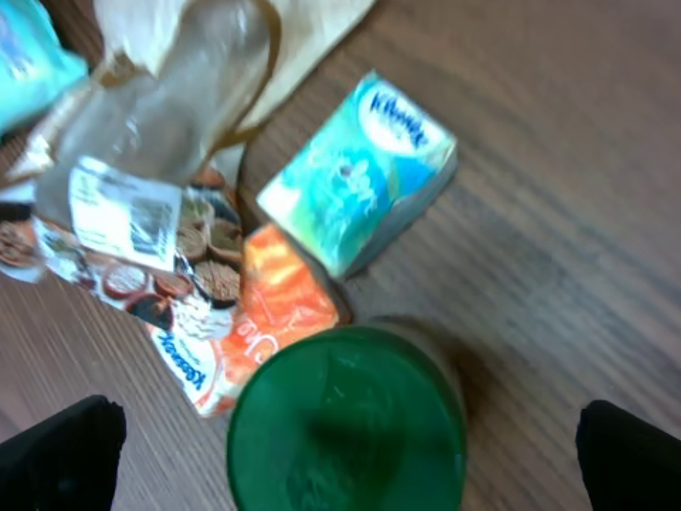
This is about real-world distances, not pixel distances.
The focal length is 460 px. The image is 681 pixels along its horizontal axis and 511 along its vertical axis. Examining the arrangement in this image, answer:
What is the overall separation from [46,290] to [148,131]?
0.115 m

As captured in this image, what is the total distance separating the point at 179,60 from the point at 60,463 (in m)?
0.179

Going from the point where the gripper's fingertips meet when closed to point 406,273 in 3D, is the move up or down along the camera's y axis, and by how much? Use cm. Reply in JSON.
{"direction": "up", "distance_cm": 2.7}

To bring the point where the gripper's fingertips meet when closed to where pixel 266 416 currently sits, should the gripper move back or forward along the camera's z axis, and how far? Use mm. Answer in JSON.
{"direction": "forward", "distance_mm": 31}

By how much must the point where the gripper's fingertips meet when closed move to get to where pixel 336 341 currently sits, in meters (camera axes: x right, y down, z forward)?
(-0.005, -0.012, 0.029)

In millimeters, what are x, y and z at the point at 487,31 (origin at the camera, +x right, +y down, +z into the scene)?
(68, -103, 208)

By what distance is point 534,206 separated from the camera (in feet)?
0.639

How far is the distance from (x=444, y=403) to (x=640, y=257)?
0.124 metres

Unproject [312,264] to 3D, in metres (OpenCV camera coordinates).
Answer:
(-0.011, 0.004, 0.191)

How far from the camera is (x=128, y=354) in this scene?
0.234 m

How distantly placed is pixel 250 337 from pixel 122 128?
0.111m

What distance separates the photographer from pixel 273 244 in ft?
0.632

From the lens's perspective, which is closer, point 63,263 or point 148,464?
point 63,263

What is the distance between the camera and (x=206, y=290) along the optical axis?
0.597ft

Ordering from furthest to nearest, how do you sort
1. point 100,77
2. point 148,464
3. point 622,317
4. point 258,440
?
point 100,77
point 148,464
point 622,317
point 258,440

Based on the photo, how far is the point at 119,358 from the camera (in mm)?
235

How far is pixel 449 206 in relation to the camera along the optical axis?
0.668 ft

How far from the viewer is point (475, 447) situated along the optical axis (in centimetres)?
19.0

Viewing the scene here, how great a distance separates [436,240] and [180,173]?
0.375 ft

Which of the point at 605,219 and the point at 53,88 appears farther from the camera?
the point at 53,88

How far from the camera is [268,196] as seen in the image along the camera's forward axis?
19.1 cm

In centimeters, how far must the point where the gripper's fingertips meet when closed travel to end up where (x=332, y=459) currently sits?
3.1

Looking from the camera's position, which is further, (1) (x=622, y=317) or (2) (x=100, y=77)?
(2) (x=100, y=77)

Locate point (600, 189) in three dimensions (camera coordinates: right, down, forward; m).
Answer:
(0.110, -0.028, 0.189)

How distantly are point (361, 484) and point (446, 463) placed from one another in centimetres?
2.2

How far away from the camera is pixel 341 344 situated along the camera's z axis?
0.403 ft

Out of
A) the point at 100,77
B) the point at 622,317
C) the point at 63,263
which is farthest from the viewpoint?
the point at 100,77
